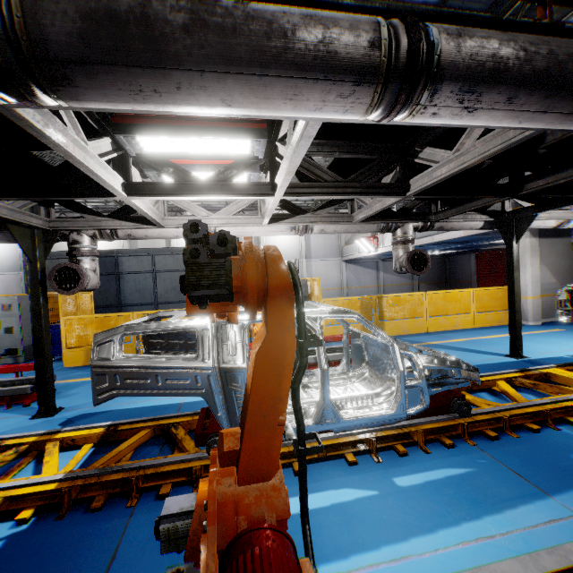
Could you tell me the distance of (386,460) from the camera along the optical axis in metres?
3.44

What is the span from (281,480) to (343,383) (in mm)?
3889

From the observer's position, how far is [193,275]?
1.27m

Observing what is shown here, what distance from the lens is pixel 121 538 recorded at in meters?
2.57

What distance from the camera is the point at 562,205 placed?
5.81 meters

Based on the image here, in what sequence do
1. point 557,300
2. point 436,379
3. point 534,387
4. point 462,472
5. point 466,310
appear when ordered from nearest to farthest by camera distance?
1. point 462,472
2. point 436,379
3. point 534,387
4. point 557,300
5. point 466,310

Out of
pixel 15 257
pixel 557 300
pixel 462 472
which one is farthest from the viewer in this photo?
pixel 15 257

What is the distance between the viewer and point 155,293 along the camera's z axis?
1695cm

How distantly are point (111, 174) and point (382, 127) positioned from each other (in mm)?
3447

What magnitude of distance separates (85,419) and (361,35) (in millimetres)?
6362

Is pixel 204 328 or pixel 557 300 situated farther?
pixel 557 300

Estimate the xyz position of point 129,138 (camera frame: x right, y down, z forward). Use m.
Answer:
(-1.69, -1.59, 3.07)

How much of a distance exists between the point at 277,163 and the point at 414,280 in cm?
2968

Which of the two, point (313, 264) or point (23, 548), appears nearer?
point (23, 548)

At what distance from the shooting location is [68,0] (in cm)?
126

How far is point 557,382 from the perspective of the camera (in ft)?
17.4

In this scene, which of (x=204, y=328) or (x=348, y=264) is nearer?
(x=204, y=328)

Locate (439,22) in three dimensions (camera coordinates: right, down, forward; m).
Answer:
(1.18, -2.03, 2.21)

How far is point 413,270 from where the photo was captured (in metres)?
6.36

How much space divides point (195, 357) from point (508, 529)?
3.22 meters

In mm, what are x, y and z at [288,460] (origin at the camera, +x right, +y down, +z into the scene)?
(27, 2075, 3414)

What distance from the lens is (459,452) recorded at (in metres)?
3.51

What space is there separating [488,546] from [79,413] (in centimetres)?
618
